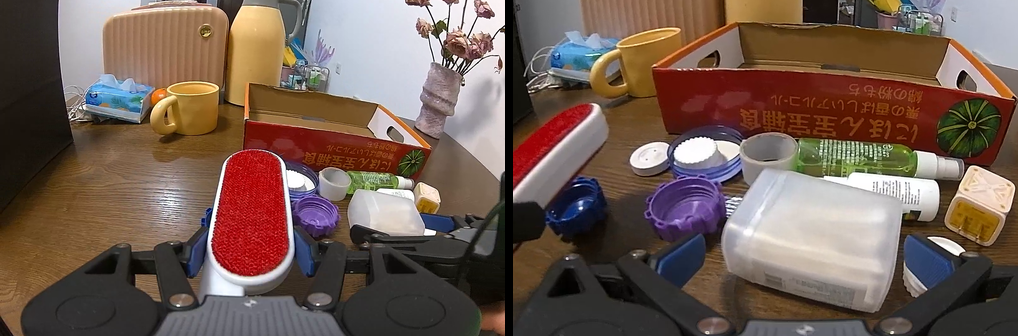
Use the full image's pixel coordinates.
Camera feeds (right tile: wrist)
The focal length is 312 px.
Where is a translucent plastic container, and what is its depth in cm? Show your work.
Position in the image: (814, 235)
Edge pixels: (729, 217), (896, 258)
Size in the image = sqrt((896 - 729)**2 + (258 - 217)**2) = 172 px
True size ~ 8.2 cm
Distance from the camera = focal length * true size / size in the image = 312 * 8.2 / 172 = 14.9 cm
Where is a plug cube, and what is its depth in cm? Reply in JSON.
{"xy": [979, 211], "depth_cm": 17.3}
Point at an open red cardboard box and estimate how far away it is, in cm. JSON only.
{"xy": [834, 111], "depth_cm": 24.8}
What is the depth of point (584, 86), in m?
0.43
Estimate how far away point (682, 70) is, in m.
0.25
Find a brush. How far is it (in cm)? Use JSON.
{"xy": [542, 152], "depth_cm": 12.0}
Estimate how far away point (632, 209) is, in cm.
20.6
